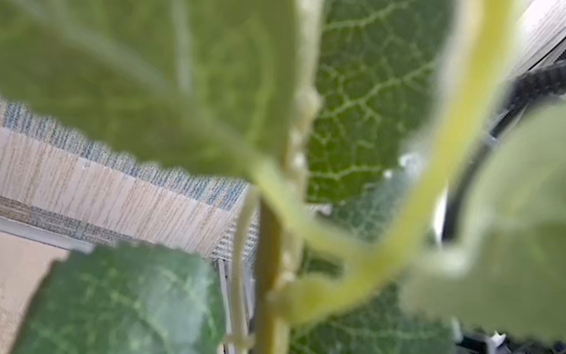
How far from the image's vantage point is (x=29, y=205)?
2.004ft

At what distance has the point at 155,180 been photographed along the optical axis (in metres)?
0.628

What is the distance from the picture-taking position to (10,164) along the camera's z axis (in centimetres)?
56.8

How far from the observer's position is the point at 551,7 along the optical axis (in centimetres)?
60.7

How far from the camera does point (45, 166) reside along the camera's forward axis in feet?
1.906

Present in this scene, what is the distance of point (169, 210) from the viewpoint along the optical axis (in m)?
0.662

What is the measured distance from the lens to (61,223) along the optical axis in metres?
0.639

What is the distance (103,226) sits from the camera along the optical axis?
657 millimetres
